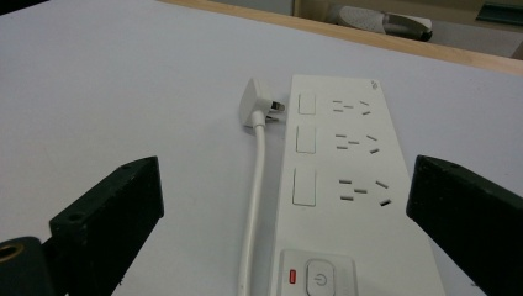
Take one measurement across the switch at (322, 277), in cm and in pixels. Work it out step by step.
Real span ≈ 1.3 cm
Endpoints: (307, 277), (333, 277)
Span in pixels = 333 - 307 = 26 px
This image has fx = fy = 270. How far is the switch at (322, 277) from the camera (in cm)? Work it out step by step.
Distance = focal length * real span / span in pixels = 270 * 1.3 / 26 = 13.5 cm
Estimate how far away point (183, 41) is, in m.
0.38
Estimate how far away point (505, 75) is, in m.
0.30
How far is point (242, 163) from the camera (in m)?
0.22
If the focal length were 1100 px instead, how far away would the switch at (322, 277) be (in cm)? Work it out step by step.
Distance = focal length * real span / span in pixels = 1100 * 1.3 / 26 = 55.0 cm
